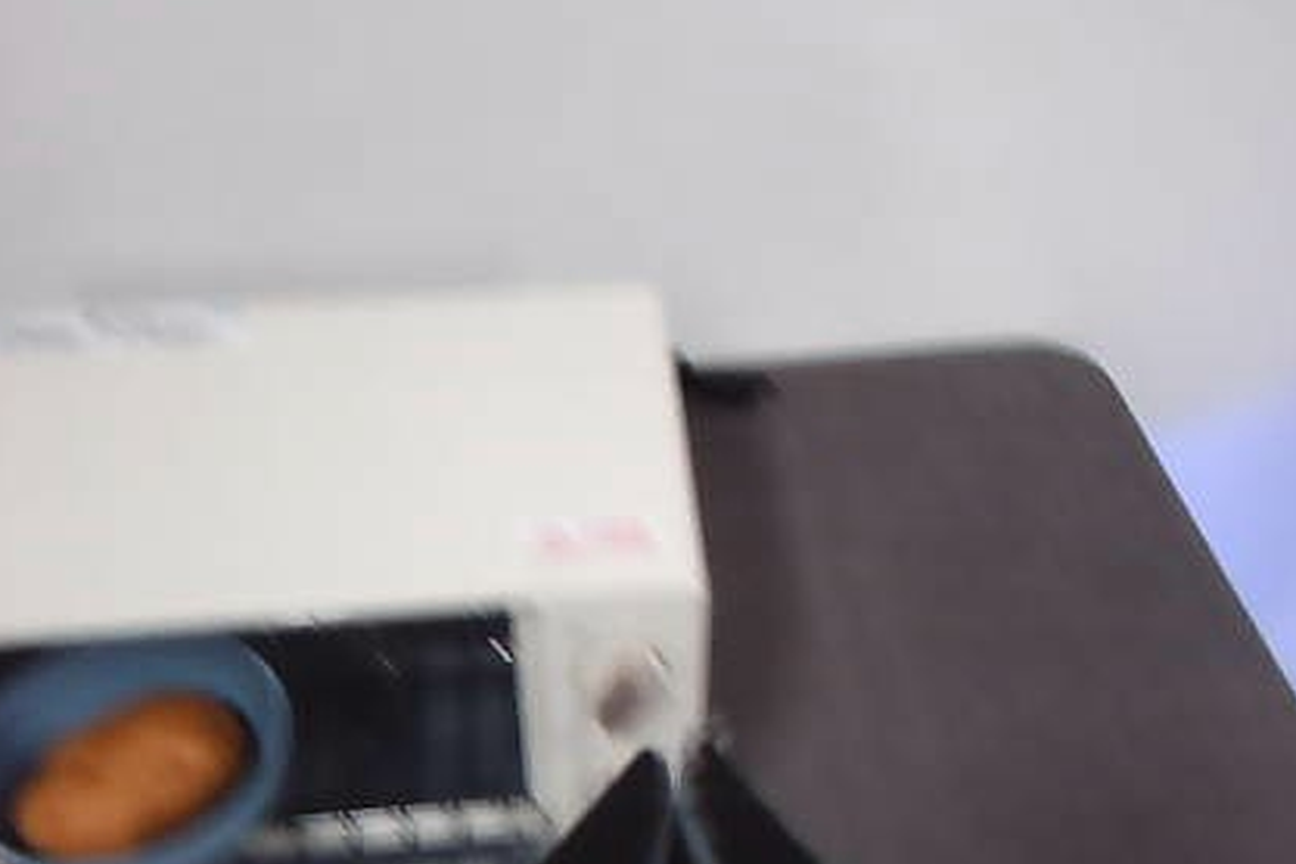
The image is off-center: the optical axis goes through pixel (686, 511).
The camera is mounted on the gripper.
**With the camera at the origin and axes x forward, y left, z up, what are the coordinates of the orange-brown potato in cm?**
53.3, 20.4, -9.7

